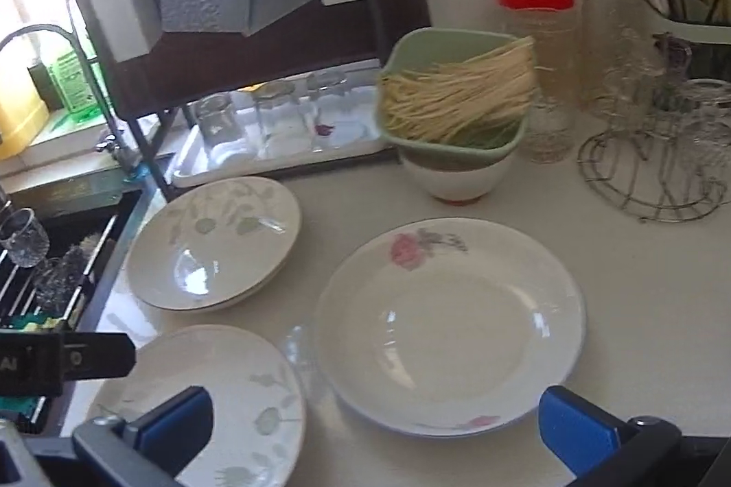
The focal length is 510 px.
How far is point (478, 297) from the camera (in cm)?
41.2
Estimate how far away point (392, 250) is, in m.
0.437
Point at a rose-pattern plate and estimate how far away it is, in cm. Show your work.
Pixel: (451, 326)
Endpoints: (310, 328), (586, 328)
Size in pixels = 586 - 310 = 276 px
Physical size ≈ 20.4 cm
Depth = focal length × physical size / size in pixels = 510 × 20.4 / 276 = 37.7 cm
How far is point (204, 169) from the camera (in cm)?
61.9
